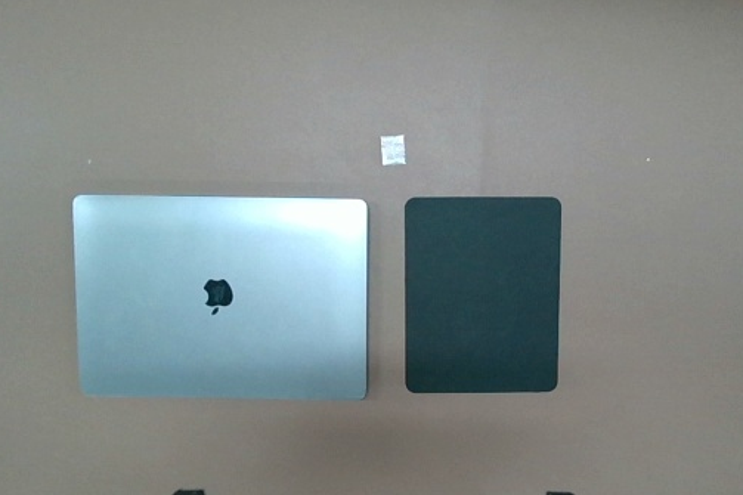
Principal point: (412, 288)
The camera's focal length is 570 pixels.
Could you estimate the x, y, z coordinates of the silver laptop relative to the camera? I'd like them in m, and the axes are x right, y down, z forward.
[-0.207, 0.008, 0.592]
